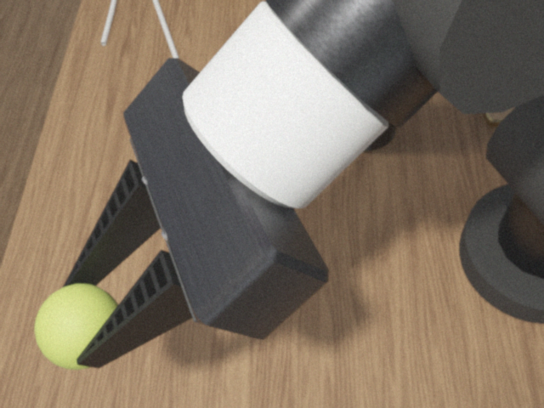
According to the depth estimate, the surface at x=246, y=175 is 22.1 centimetres from the camera.
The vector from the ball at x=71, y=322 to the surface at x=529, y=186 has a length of 32.0 centimetres.
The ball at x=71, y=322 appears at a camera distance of 27.1 centimetres.
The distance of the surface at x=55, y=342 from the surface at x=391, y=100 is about 17.8 centimetres.
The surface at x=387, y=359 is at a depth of 51.4 centimetres.
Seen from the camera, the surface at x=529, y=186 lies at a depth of 43.1 centimetres.
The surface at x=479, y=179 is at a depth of 60.7 centimetres.
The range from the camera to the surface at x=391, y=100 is 21.2 centimetres.
